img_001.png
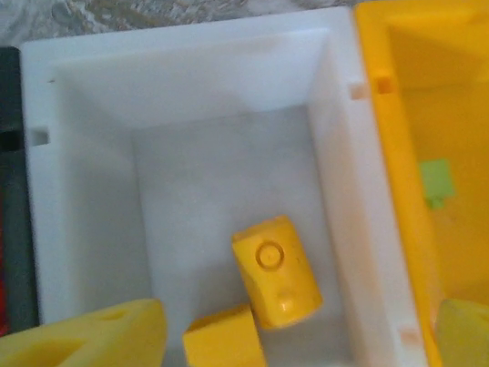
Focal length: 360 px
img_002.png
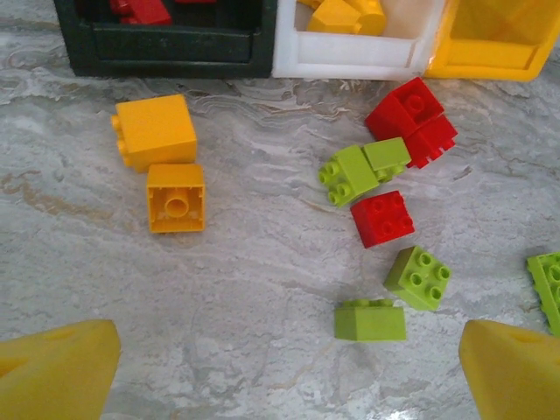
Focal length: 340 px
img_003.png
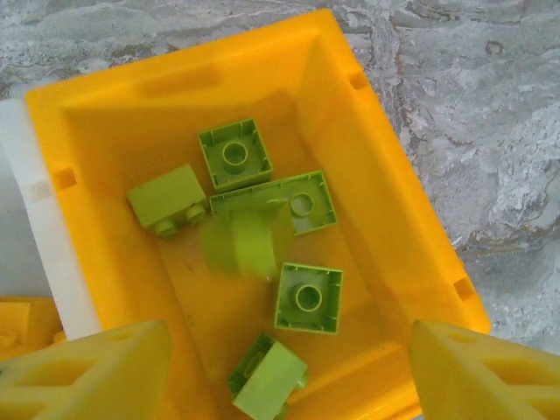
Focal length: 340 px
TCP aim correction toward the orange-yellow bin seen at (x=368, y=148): 1.2 in right / 1.4 in up
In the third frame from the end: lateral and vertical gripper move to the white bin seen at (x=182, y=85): 2.0 in left / 1.7 in up
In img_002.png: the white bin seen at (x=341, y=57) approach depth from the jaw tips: 7.6 in
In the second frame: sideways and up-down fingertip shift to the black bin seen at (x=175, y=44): 2.7 in left / 2.9 in up
